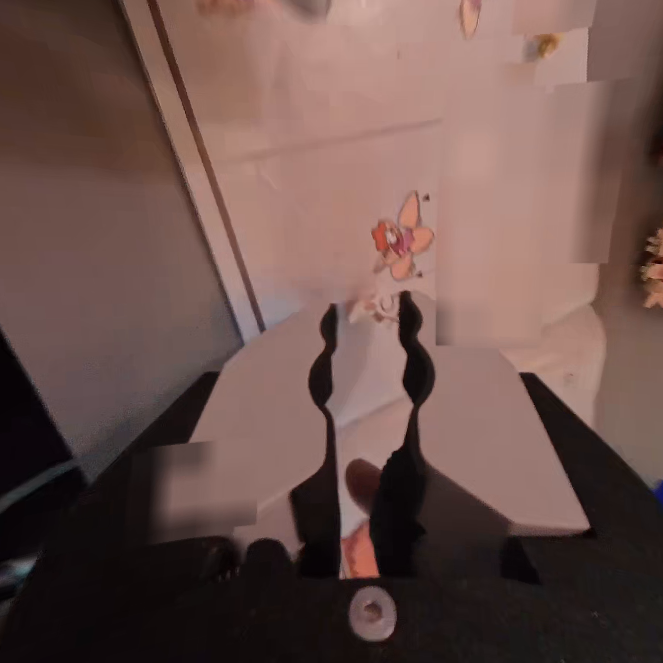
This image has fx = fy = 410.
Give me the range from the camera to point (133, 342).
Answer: 129 millimeters
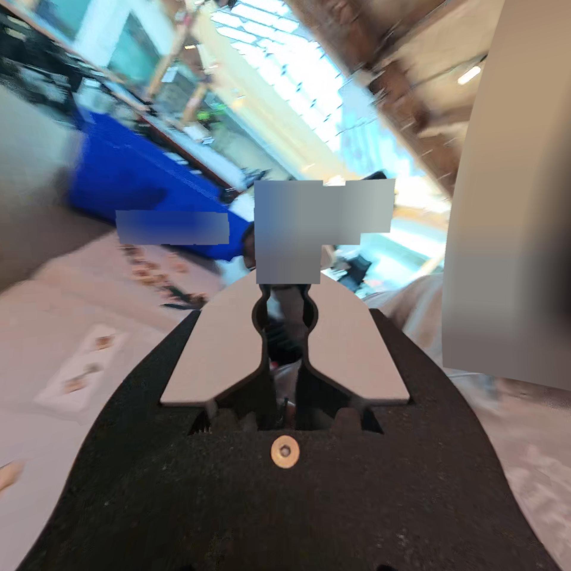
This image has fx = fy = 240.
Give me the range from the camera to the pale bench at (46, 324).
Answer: 174 millimeters
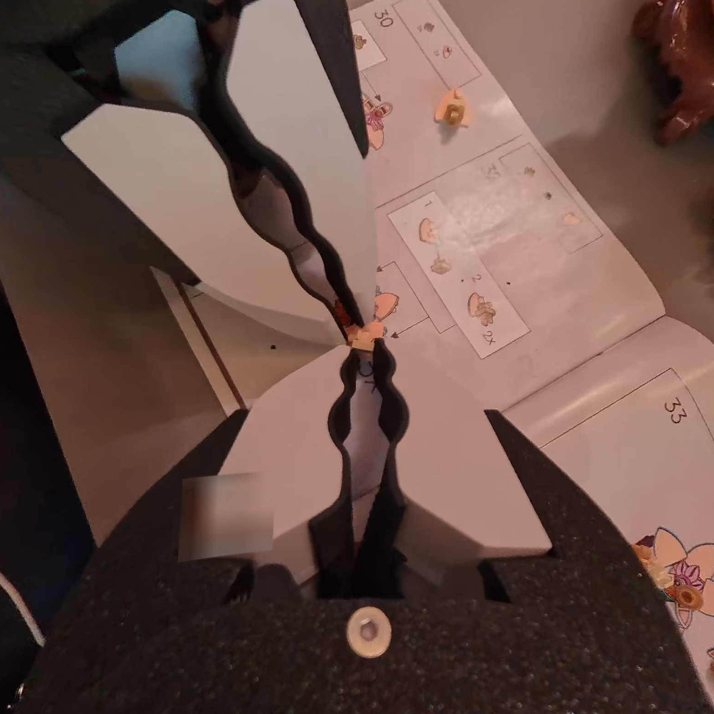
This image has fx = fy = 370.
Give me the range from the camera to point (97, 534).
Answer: 133 millimeters
